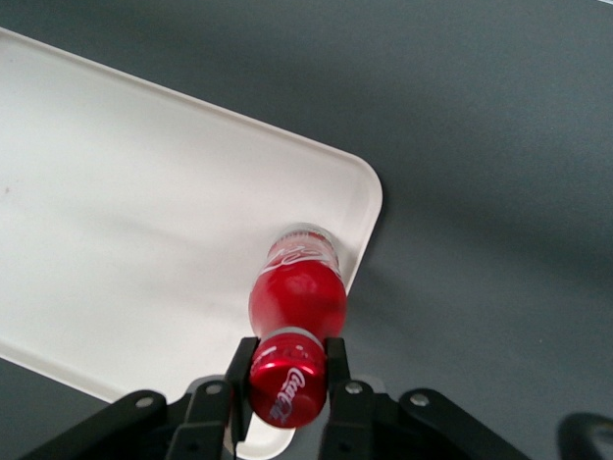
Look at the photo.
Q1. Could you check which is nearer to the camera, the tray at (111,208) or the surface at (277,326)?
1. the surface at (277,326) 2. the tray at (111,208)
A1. 1

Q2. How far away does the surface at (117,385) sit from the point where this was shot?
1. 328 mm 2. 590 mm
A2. 1

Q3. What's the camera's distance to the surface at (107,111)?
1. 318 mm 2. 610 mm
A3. 1

